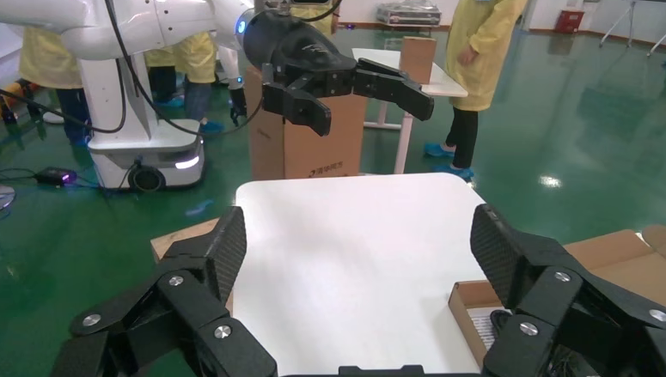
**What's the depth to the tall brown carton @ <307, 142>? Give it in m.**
1.490 metres.

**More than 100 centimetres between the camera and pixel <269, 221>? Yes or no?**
No.

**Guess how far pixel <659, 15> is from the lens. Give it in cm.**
557.3 centimetres.

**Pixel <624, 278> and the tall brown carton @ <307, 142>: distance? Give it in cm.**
112.2 centimetres.

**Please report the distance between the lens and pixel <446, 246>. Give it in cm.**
74.3 centimetres.

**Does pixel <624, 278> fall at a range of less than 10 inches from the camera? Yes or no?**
No.

